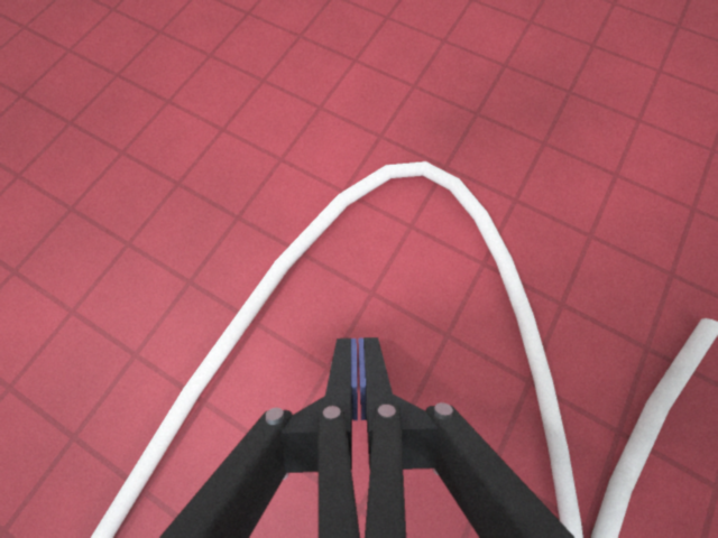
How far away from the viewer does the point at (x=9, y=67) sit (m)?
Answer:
0.183 meters
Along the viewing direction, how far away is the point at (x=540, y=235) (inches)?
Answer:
5.9 inches
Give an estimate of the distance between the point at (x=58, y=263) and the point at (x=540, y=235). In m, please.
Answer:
0.217 meters
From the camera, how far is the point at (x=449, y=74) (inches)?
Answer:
6.9 inches
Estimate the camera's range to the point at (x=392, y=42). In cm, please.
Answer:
18.3 centimeters
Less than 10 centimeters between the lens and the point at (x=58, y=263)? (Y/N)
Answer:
N
